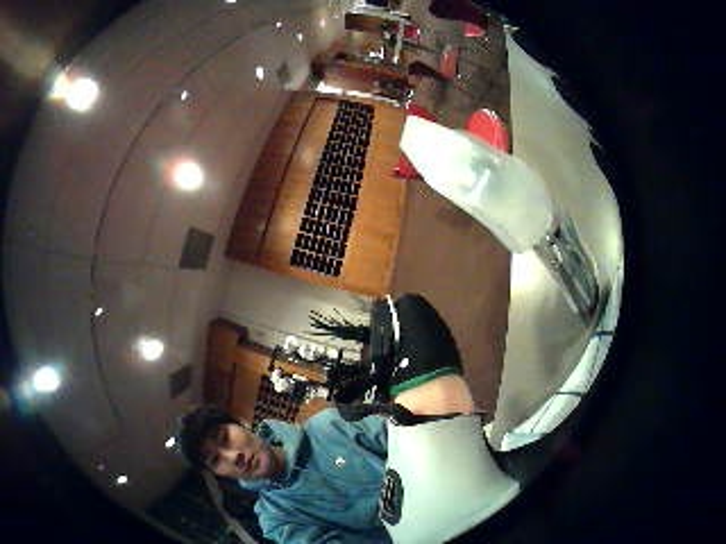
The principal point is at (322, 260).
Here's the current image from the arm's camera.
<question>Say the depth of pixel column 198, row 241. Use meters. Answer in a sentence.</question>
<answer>The depth of pixel column 198, row 241 is 2.384 m.</answer>
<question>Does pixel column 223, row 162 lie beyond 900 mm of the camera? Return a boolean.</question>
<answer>true</answer>
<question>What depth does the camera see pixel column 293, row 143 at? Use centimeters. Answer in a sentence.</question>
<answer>From the viewpoint of this photo, pixel column 293, row 143 is 303.1 cm away.</answer>
